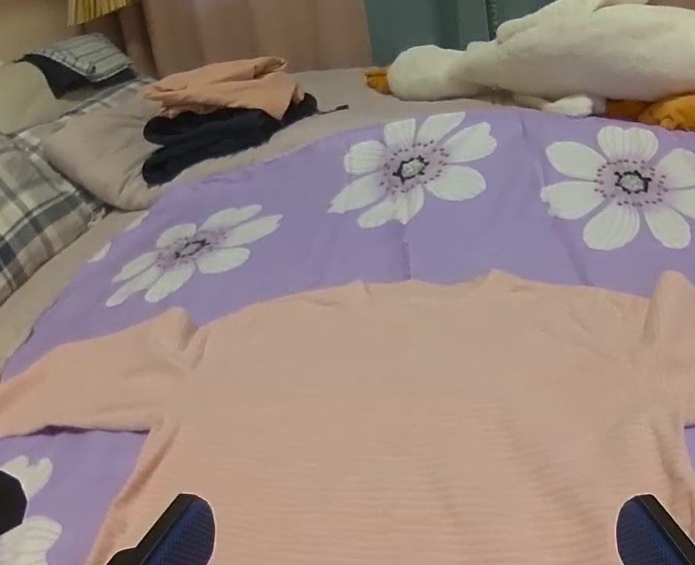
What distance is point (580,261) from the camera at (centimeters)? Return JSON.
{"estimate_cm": 42.7}
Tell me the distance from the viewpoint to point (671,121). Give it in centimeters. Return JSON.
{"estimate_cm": 57.0}
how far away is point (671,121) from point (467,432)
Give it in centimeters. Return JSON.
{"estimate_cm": 59.6}
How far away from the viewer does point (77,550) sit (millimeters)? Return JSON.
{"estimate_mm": 258}
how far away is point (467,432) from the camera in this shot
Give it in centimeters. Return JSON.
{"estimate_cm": 28.0}
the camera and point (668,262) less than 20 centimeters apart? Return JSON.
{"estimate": false}
